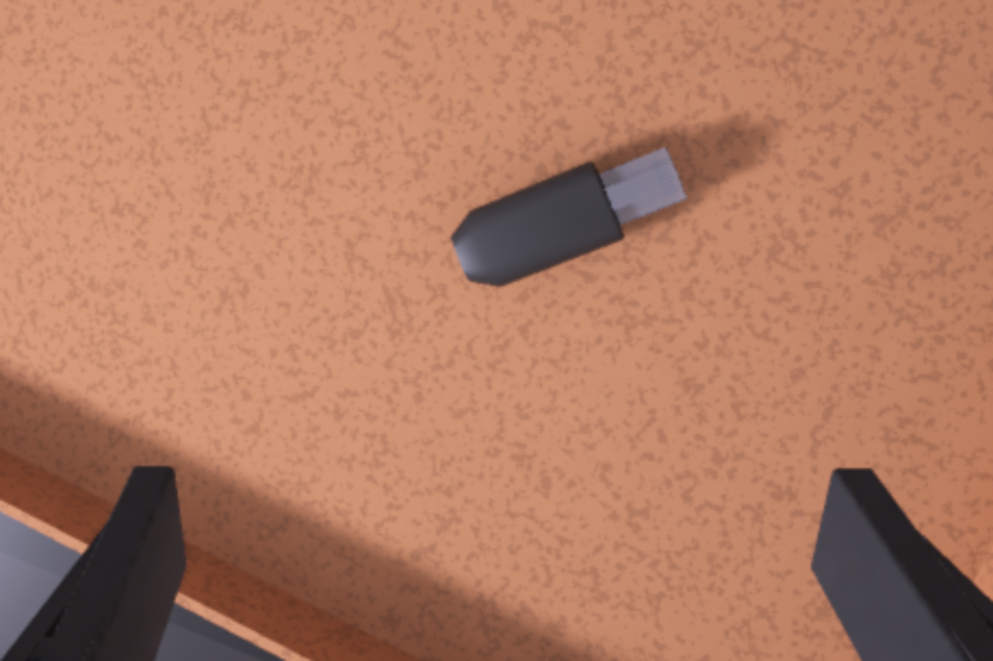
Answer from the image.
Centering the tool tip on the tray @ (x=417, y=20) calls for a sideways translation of 1 centimetre left.
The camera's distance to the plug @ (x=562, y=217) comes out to 19 centimetres.
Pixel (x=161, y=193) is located 14 centimetres from the end effector's fingertips.
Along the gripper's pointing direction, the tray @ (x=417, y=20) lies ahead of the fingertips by 12 centimetres.
